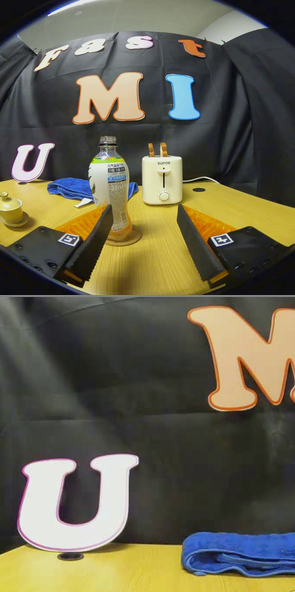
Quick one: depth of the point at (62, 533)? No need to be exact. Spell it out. six hundred thirty-eight millimetres
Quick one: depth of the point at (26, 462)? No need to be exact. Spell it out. eight hundred thirteen millimetres
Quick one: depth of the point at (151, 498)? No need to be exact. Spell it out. eight hundred six millimetres
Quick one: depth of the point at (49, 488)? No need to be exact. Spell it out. seven hundred forty-two millimetres
